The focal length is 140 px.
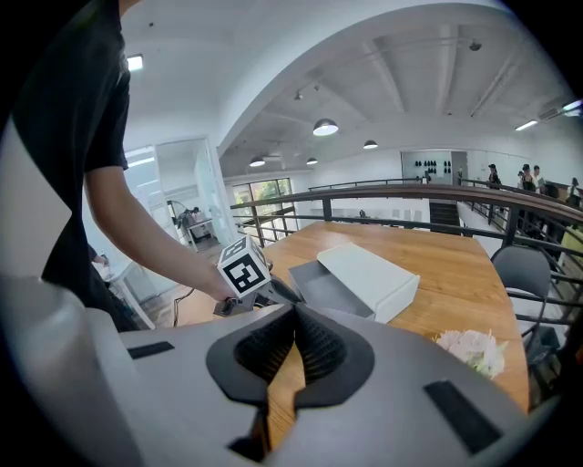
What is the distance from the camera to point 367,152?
186.76 inches

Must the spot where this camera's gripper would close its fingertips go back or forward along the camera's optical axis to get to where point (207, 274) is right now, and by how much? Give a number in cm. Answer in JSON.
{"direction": "forward", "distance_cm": 10.6}

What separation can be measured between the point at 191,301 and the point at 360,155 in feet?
21.385

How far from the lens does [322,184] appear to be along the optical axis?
6363mm

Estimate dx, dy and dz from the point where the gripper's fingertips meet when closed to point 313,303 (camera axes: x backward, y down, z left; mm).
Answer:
(-241, 132, -61)

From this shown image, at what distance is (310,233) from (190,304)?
29.08 inches

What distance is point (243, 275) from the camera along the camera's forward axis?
0.205 meters

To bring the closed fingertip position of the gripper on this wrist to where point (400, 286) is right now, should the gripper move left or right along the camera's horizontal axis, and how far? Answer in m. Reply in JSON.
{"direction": "right", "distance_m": 0.234}

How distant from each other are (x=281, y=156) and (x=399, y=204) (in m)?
4.677

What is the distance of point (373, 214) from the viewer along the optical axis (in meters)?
4.725

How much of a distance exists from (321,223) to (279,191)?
18.140 feet

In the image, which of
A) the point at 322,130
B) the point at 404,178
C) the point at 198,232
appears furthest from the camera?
the point at 404,178

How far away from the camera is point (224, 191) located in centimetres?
248.6

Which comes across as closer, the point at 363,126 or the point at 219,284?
the point at 219,284

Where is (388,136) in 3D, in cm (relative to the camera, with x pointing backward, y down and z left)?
(-381.2, -355.0, -343.4)

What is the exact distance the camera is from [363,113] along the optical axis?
3274 mm

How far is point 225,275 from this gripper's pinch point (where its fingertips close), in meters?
0.137

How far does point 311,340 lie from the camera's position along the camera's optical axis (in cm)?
7.4

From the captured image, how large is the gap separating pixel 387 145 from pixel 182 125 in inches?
241.95

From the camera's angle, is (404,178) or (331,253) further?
(404,178)

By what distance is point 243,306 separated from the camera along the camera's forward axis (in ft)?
0.705

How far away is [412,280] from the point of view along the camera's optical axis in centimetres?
24.5

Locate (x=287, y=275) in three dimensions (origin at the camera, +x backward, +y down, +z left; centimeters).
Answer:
(-50.7, 15.6, 2.4)

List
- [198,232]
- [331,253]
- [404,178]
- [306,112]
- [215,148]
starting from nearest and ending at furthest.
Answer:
[331,253] < [215,148] < [306,112] < [198,232] < [404,178]

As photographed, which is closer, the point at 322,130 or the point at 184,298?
the point at 184,298

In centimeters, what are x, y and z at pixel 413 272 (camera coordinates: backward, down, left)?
(-36.7, 12.6, -39.6)

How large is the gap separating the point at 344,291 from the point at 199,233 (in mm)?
4669
